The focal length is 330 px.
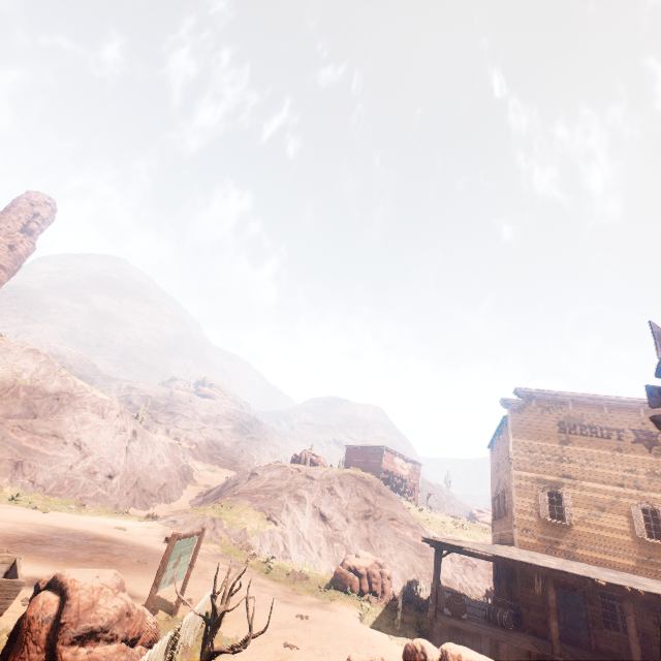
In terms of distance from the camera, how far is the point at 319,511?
97.1 ft

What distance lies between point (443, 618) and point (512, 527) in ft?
20.4

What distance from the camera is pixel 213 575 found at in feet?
52.2

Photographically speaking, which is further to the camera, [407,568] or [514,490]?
[407,568]

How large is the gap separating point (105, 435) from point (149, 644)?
106ft

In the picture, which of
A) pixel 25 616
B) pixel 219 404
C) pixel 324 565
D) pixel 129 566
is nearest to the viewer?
pixel 25 616

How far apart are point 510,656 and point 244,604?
10.1 meters

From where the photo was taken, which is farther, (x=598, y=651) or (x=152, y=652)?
(x=598, y=651)

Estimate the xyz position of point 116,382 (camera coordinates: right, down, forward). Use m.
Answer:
(-46.20, 11.24, 71.25)

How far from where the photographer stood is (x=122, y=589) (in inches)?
254

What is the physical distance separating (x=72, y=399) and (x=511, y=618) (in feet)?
130

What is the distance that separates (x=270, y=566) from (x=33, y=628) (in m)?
16.9

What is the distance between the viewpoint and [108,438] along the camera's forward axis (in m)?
32.7

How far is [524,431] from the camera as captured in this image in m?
19.5

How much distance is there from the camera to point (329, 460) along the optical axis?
78.1 m

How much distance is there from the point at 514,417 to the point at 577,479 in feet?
13.5

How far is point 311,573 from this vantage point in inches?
879

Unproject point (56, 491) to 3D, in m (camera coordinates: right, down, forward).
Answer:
(-21.75, 12.74, 26.22)

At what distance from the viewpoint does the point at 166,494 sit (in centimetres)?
3575

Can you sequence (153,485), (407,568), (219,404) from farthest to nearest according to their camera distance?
(219,404), (153,485), (407,568)

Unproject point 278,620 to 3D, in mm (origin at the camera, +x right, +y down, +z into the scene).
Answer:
(-1889, 10491, 11969)

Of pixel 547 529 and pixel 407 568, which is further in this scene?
pixel 407 568

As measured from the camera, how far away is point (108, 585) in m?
5.93
